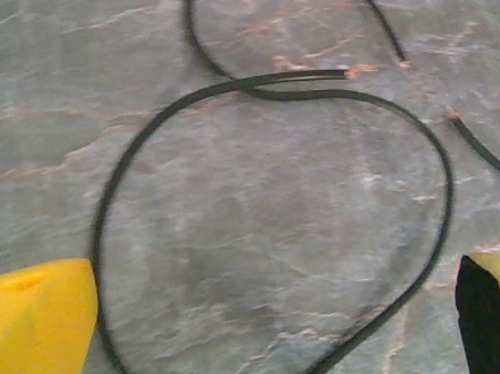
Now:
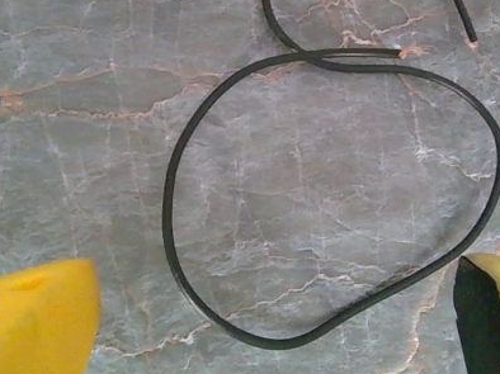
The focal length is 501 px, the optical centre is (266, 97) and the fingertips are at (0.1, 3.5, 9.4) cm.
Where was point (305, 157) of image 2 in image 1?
[250, 199]
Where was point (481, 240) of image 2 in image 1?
[438, 265]
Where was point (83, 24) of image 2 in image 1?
out of view
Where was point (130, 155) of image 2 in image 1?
[41, 221]
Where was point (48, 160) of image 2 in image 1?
out of view
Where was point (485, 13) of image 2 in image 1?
[408, 32]
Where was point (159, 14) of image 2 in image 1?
[65, 46]
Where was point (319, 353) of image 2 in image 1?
out of view
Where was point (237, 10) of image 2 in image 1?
[159, 39]
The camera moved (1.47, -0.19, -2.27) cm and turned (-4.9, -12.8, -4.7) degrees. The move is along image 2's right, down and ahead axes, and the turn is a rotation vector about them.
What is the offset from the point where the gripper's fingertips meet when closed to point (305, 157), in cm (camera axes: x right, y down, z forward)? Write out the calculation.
Same point in image 1: (250, 199)
Lens distortion: small
Without the rotation = (250, 199) rotated by (4.9, 12.8, 4.7) degrees = (356, 159)
Parallax in x = 356 - 305 = 51 px
Pixels from centre = 356 - 266 = 90 px
Depth = (focal length · move right - pixels from centre · move ahead) / parallax = (501 · 1.47 - 90 · (-2.27)) / 51 = (736.47 - (-204.3)) / 51 = 940.77 / 51 = 18.4 cm
Right of the camera = (x - centre x) · depth / focal length = (305 - 266) · 18.4 / 501 = 1.4 cm
Down from the camera = (y - centre y) · depth / focal length = (157 - 97) · 18.4 / 501 = 2.2 cm
From the fingertips = (right, down, depth) - fingertips = (1.4, 2.2, 18.4) - (0.1, 3.5, 9.4) = (1.3, -1.3, 9.0) cm
Would the fingertips close on that exact spot? no
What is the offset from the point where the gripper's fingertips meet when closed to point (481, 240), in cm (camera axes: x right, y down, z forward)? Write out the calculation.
Same point in image 1: (438, 265)
Lens distortion: small
Without the rotation = (438, 265) rotated by (4.9, 12.8, 4.7) degrees = (554, 253)
Parallax in x = 554 - 481 = 73 px
Pixels from centre = 554 - 266 = 288 px
Depth = (focal length · move right - pixels from centre · move ahead) / parallax = (501 · 1.47 - 288 · (-2.27)) / 73 = (736.47 - (-653.76)) / 73 = 1390.23 / 73 = 19.0 cm
Right of the camera = (x - centre x) · depth / focal length = (481 - 266) · 19.0 / 501 = 8.2 cm
Down from the camera = (y - centre y) · depth / focal length = (240 - 97) · 19.0 / 501 = 5.4 cm
From the fingertips = (right, down, depth) - fingertips = (8.2, 5.4, 19.0) - (0.1, 3.5, 9.4) = (8.1, 1.9, 9.6) cm
Would the fingertips close on that exact spot? no
